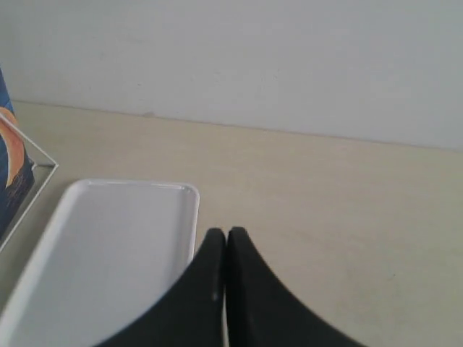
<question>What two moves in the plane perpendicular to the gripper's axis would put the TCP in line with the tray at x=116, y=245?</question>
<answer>Left by 142 mm, then down by 192 mm</answer>
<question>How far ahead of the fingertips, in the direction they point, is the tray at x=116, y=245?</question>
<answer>291 mm</answer>
